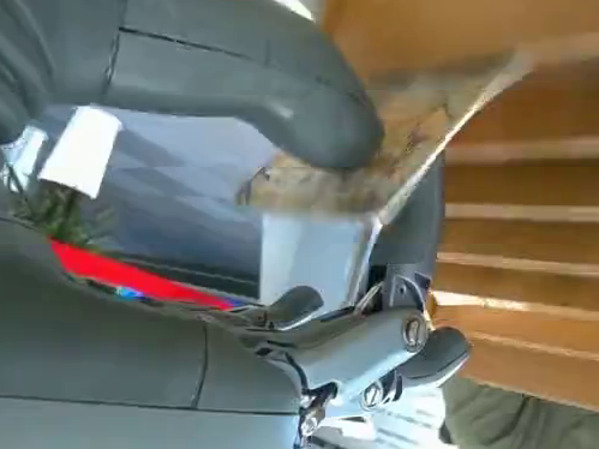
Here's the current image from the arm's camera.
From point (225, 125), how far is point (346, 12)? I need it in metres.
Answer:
~2.330 metres
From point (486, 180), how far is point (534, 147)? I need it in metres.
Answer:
~0.031 metres
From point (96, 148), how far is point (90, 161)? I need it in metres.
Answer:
~0.074 metres
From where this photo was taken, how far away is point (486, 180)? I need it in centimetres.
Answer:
~16.9 centimetres
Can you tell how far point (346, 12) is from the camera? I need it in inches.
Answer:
~6.8 inches
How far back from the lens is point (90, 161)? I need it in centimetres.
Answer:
~268.1 centimetres
